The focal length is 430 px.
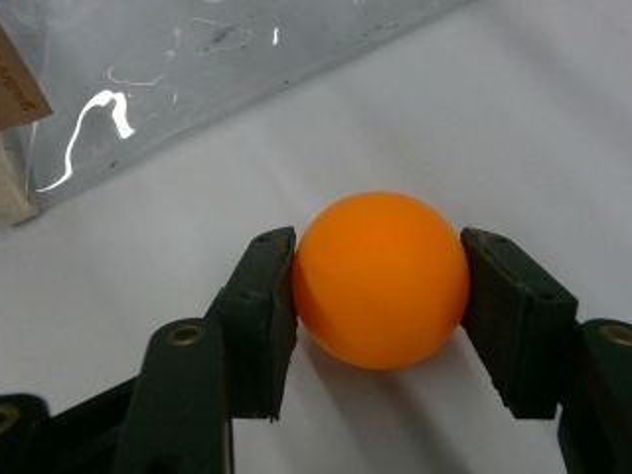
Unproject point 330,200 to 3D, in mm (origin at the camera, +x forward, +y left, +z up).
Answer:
(132, -5, 11)

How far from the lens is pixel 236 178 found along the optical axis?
0.137 m

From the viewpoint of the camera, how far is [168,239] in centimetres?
13.1

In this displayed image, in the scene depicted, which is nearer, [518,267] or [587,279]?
[518,267]

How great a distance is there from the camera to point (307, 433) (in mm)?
107

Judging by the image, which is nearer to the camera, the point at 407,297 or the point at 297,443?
the point at 407,297

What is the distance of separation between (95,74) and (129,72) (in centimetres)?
1.2

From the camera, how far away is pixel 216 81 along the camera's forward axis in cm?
15.3

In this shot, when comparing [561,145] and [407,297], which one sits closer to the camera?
[407,297]

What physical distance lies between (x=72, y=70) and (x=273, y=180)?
0.294 feet

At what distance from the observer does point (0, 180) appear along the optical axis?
0.125 meters

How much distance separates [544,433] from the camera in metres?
0.102

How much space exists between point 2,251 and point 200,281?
2.44 inches

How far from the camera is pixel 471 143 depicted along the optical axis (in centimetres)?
13.6

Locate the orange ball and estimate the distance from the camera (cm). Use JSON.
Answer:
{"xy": [380, 279], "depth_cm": 7.3}

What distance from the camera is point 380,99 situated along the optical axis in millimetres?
145

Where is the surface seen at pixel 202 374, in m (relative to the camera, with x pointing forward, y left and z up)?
(0.057, 0.015, -0.018)

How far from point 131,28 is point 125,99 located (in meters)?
0.034
